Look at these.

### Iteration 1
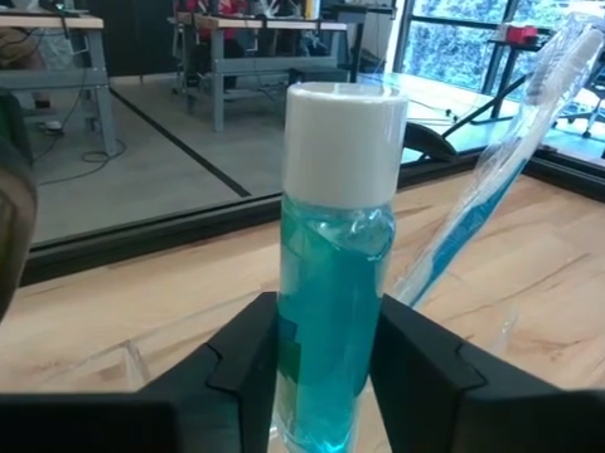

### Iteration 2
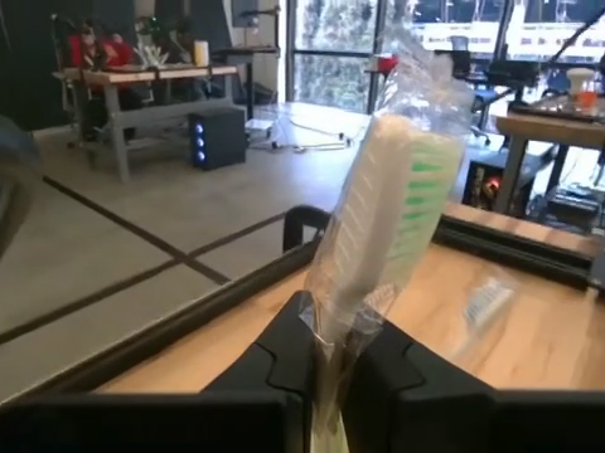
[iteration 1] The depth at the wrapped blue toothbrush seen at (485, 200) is fifteen centimetres.
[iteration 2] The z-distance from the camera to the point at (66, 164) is three hundred sixty-five centimetres.
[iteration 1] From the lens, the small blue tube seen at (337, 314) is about eight centimetres away.
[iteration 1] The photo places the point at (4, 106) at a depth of two hundred twelve centimetres.
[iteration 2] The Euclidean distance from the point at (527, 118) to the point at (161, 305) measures one hundred seventy centimetres.
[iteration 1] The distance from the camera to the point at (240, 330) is eight centimetres.
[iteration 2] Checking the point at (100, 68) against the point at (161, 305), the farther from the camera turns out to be the point at (100, 68).
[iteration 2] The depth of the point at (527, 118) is one hundred sixty centimetres.
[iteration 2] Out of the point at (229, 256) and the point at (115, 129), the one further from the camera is the point at (115, 129).
